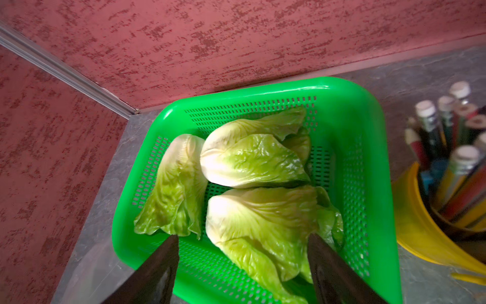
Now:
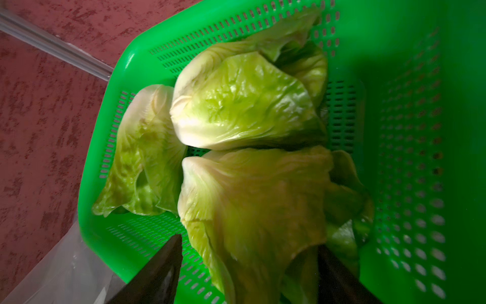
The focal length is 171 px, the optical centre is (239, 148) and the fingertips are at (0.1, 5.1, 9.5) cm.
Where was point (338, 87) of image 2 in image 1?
[318, 150]
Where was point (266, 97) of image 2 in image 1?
[276, 159]
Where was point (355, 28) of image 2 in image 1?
[326, 119]
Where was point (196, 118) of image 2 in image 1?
[225, 164]
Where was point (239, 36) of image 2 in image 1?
[253, 112]
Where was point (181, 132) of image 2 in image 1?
[208, 173]
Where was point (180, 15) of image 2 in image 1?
[214, 95]
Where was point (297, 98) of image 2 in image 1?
[294, 161]
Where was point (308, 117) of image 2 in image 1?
[300, 172]
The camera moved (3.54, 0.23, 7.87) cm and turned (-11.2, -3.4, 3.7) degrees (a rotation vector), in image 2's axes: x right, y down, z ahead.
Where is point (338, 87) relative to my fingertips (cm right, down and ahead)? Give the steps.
In image 1: (318, 150)
Lens distortion: small, but non-square pixels can throw off triangulation
Depth ~ 18.7 cm
Right of the camera ~ 10.8 cm
Down from the camera ~ -6.3 cm
From the fingertips = (right, down, depth) - fingertips = (10.8, -6.3, 18.7) - (0.1, 5.1, 9.5) = (10.7, -11.4, 9.2) cm
Would closing now pinch that exact spot? no
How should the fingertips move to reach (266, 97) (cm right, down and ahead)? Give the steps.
In image 1: (276, 159)
Lens distortion: small, but non-square pixels can throw off triangulation
Depth ~ 11.8 cm
Right of the camera ~ 1.9 cm
Down from the camera ~ -3.3 cm
From the fingertips = (right, down, depth) - fingertips = (1.9, -3.3, 11.8) - (0.1, 5.1, 9.5) = (1.8, -8.4, 2.3) cm
Would closing now pinch that exact spot? no
